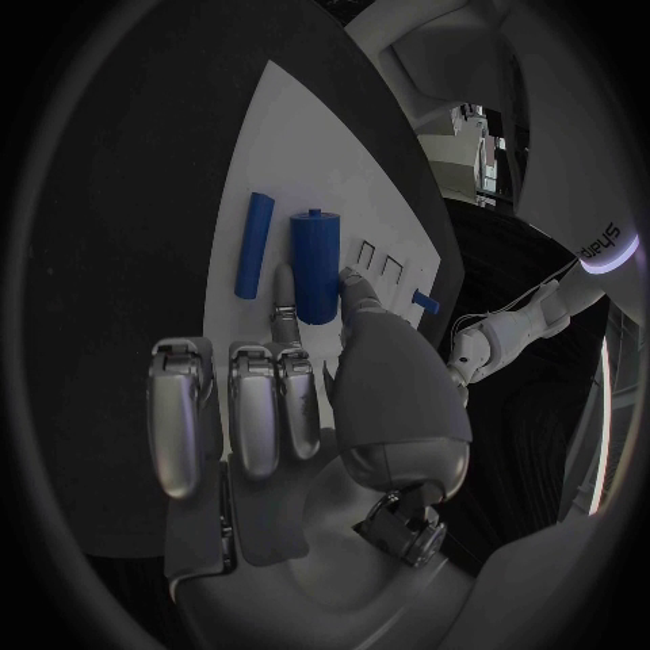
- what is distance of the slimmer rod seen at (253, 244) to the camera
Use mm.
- approx. 94 millimeters
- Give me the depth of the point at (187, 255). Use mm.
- approx. 88 millimeters
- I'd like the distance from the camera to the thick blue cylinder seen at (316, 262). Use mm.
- approx. 112 millimeters
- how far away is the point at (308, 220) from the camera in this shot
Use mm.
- approx. 102 millimeters
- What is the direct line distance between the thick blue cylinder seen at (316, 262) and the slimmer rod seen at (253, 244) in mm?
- approx. 39 millimeters
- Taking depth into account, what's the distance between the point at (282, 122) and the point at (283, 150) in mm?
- approx. 16 millimeters
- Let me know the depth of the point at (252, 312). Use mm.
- approx. 124 millimeters
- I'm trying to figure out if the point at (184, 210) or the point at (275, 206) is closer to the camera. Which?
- the point at (184, 210)
